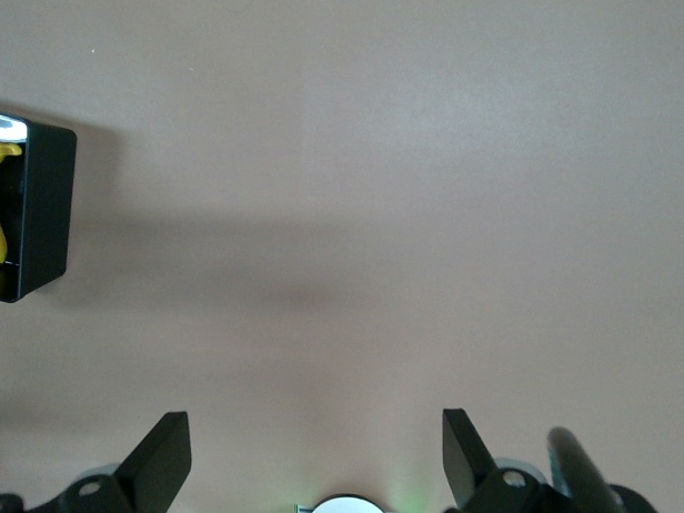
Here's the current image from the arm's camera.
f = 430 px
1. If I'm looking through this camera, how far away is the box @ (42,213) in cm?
57.1
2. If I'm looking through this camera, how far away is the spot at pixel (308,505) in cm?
72.6
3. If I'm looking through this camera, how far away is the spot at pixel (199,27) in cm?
57.7
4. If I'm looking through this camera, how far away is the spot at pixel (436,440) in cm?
68.2
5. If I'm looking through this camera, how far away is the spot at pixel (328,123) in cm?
59.1
